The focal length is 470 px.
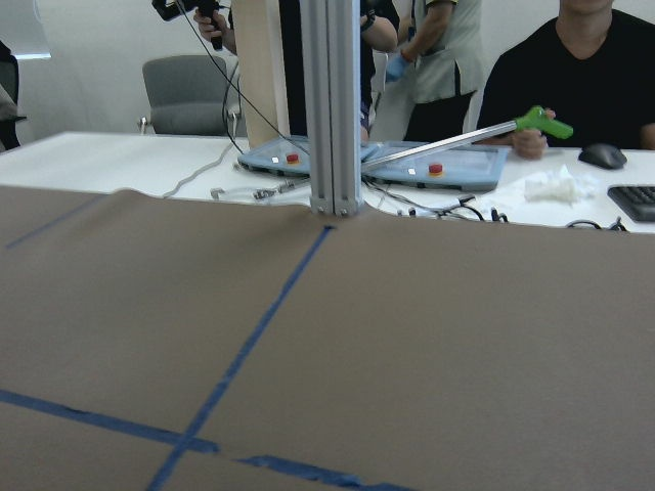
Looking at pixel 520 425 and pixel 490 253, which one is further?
pixel 490 253

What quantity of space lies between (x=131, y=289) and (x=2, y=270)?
0.185 metres

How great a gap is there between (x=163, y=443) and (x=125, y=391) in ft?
0.226

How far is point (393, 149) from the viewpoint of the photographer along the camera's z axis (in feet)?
3.744

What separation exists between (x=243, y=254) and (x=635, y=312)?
1.345ft

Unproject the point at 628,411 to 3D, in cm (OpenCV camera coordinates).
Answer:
(21.1, 11.8, 33.2)

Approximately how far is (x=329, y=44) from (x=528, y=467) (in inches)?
17.81

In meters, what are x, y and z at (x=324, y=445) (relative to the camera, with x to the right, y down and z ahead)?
(-0.003, 0.137, 0.321)

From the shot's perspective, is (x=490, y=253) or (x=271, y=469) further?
(x=490, y=253)

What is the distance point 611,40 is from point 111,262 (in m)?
1.263

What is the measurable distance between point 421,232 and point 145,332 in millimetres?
338

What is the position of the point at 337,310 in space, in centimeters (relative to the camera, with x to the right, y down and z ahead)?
(0.8, 6.5, 45.8)

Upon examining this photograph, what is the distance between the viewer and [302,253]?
22.17 inches

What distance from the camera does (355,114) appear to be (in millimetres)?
569

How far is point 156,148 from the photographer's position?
4.520ft

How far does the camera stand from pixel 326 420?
33.9cm

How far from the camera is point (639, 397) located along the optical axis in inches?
13.49

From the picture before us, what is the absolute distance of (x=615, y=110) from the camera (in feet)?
3.944

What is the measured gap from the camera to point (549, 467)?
0.297 m

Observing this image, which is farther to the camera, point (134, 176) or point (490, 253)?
point (134, 176)

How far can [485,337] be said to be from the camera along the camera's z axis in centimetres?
41.2

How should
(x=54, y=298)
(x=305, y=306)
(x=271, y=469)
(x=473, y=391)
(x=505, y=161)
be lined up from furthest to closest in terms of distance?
(x=505, y=161)
(x=54, y=298)
(x=305, y=306)
(x=473, y=391)
(x=271, y=469)

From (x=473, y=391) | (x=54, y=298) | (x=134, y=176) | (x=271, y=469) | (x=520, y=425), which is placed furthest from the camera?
(x=134, y=176)
